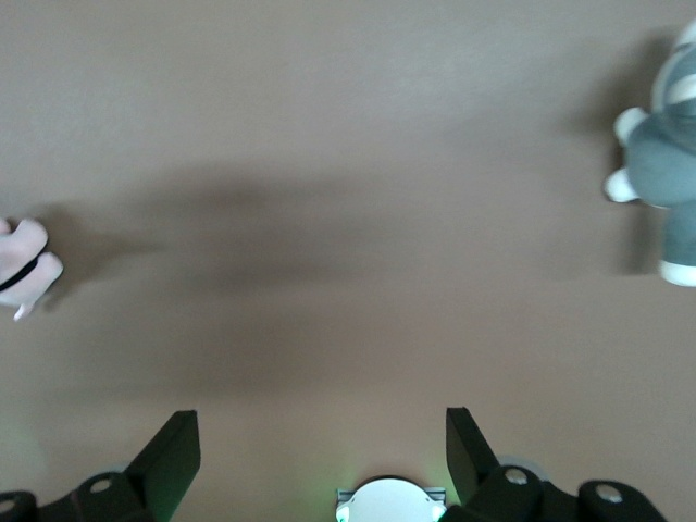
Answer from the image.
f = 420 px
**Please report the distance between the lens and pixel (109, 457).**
28.9 in, roughly.

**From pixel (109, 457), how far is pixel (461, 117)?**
Close to 31.4 in.

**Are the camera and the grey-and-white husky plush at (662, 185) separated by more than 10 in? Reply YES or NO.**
YES

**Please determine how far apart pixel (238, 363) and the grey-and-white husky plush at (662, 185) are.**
It comes to 23.9 in.

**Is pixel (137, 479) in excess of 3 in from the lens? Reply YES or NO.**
YES

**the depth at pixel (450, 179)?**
Its depth is about 21.5 in.

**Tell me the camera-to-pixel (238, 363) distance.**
Depth: 25.8 in.

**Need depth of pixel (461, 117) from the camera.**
It's 20.5 in away.

